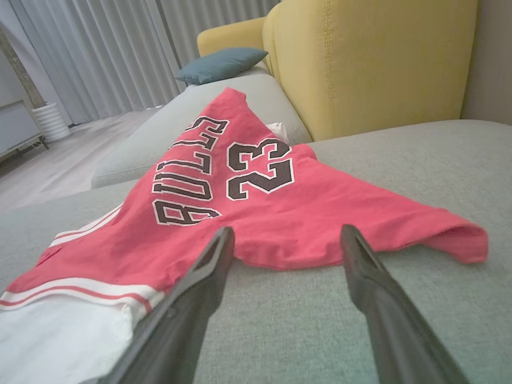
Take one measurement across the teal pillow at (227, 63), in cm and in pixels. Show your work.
Real size: about 58.7 cm
Edge pixels: (178, 79), (264, 51)
Size in pixels = sqrt((264 - 178)^2 + (79 - 51)^2) = 90 px
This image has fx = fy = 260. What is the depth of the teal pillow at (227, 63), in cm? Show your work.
Depth = focal length * real size / size in pixels = 260 * 58.7 / 90 = 169.6 cm
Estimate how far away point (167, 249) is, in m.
0.23
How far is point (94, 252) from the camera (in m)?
0.23
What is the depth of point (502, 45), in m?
0.45
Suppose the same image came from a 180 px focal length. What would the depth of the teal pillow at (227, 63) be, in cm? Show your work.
Depth = focal length * real size / size in pixels = 180 * 58.7 / 90 = 117.4 cm
